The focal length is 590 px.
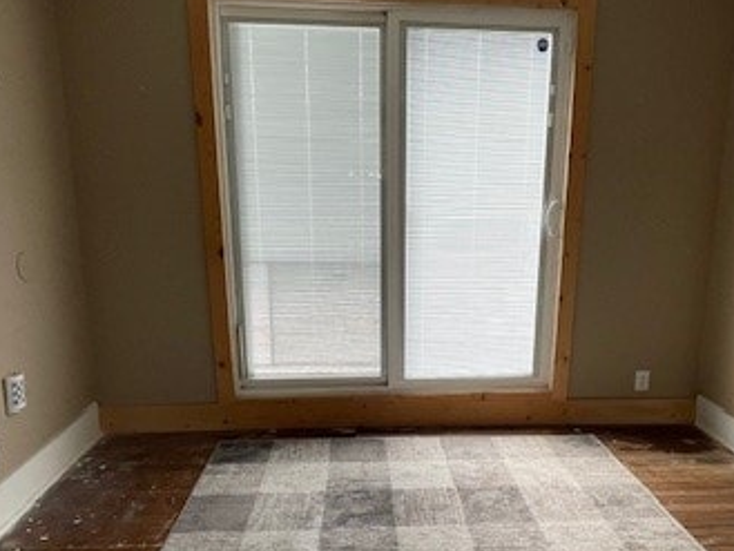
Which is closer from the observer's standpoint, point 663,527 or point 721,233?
point 663,527

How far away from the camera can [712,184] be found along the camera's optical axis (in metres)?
3.10

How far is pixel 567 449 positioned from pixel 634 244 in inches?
46.6

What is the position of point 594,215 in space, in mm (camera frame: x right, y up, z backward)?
(1245, 318, -3129)

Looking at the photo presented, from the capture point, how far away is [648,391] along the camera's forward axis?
326 centimetres

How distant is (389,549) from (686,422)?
83.4 inches

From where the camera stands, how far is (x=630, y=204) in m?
3.12

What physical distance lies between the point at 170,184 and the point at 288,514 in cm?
173

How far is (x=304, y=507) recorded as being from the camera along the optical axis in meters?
2.45

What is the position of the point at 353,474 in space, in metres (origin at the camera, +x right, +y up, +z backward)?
(-0.05, -0.95, -2.73)

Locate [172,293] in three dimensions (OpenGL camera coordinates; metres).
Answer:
(-1.00, -0.11, -3.21)

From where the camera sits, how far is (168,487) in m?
2.68

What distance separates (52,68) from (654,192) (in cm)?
305

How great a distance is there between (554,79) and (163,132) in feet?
6.56

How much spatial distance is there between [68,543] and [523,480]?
1.89 m

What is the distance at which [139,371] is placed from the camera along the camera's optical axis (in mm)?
3264

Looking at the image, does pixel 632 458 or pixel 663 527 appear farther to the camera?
pixel 632 458

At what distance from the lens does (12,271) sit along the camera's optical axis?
2576mm

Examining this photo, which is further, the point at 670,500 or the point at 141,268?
the point at 141,268

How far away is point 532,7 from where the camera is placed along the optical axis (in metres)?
3.01

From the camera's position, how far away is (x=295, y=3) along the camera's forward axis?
3.04 meters
